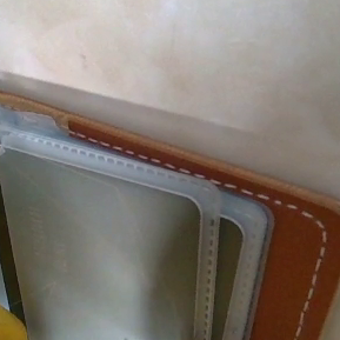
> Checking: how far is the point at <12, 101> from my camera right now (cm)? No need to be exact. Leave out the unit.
10
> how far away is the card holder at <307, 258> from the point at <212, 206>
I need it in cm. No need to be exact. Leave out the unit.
2
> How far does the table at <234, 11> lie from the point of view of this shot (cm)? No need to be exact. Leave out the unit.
7
